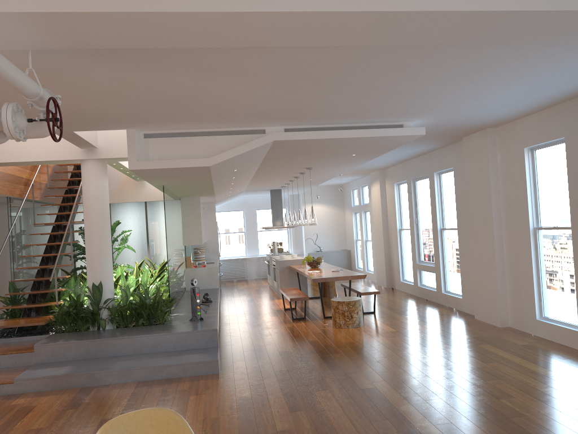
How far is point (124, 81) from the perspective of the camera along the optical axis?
3.75 m

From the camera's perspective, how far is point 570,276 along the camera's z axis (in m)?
5.64

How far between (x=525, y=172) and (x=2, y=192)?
7.20m

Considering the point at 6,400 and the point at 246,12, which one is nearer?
the point at 246,12

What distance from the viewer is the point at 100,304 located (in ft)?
21.2

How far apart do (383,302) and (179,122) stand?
19.0 feet

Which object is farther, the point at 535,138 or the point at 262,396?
the point at 535,138

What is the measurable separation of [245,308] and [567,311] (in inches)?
228

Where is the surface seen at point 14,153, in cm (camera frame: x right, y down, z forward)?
(-348, -81, 635)

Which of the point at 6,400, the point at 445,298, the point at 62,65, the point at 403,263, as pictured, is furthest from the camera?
the point at 403,263

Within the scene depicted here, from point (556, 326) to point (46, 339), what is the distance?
6.03m

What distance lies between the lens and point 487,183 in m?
6.89

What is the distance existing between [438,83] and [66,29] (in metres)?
3.04

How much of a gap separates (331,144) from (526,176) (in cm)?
245

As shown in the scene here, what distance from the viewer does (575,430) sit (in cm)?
349

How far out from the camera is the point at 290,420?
3.99 m

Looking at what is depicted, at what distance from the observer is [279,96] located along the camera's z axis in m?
4.47

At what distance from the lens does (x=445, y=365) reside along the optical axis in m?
5.21

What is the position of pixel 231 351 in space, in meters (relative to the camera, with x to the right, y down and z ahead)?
(-0.73, 1.71, 6.40)

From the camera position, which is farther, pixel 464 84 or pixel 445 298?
pixel 445 298

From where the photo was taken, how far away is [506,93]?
4896 millimetres

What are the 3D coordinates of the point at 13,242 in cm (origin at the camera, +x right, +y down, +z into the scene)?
(-432, 39, 785)

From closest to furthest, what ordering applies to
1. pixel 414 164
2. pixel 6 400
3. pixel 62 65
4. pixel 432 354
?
pixel 62 65 < pixel 6 400 < pixel 432 354 < pixel 414 164
